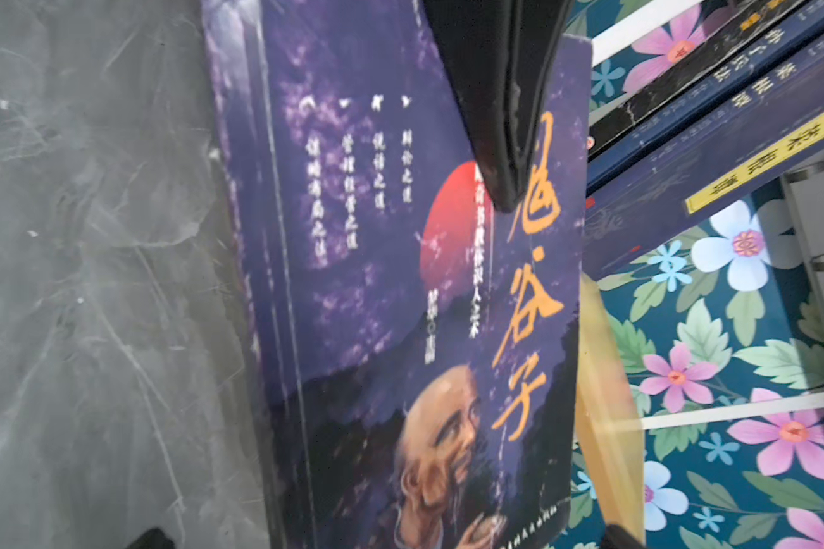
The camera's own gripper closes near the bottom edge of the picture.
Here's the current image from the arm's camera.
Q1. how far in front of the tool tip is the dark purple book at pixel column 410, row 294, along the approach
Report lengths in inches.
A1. The axial distance from the jaws to the dark purple book at pixel column 410, row 294 is 1.5 in.

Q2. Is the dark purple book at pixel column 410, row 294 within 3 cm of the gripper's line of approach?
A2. No.

